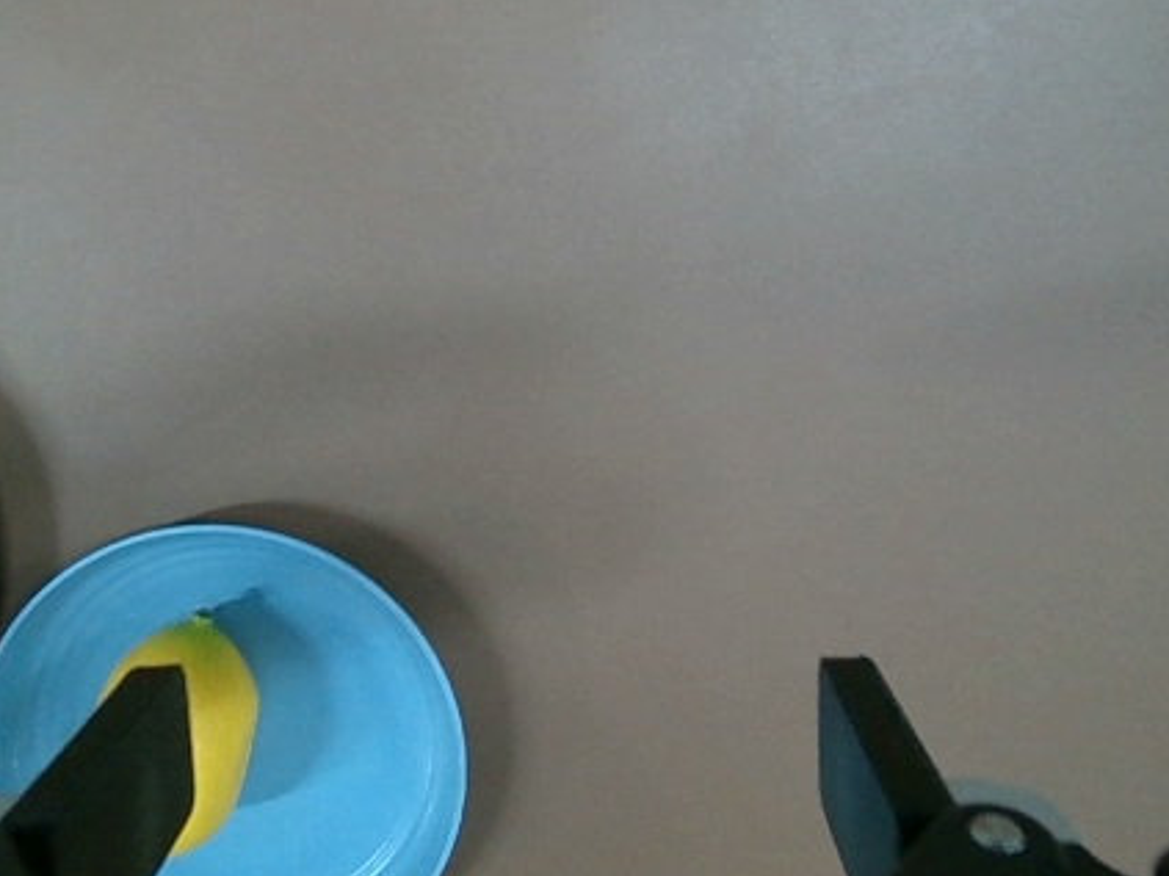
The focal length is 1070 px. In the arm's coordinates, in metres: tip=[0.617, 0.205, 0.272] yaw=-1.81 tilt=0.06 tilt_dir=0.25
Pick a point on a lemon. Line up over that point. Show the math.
Lemon: pixel (216, 711)
Going straight down, the gripper lands at: (564, 388)
Error right in the image ≈ -0.130 m
Error up in the image ≈ -0.113 m
Image right, in the arm's axes = (cos(yaw), sin(yaw)) = (cos(-1.81), sin(-1.81)) = (-0.237, -0.972)
Image up, in the arm's axes = (-sin(yaw), cos(yaw)) = (0.972, -0.237)
Move = error right × image right + error up × image up = -0.130 × (-0.237, -0.972) + (-0.113) × (0.972, -0.237) = (-0.079, 0.153) m
Goal = tip + move = (0.617, 0.205) + (-0.079, 0.153) = (0.538, 0.358) m
Distance to move = √((-0.079)² + 0.153²) = 0.172 m
Lined up before the move (within 0.02 m)? 0.172 ≥ 0.02, so no
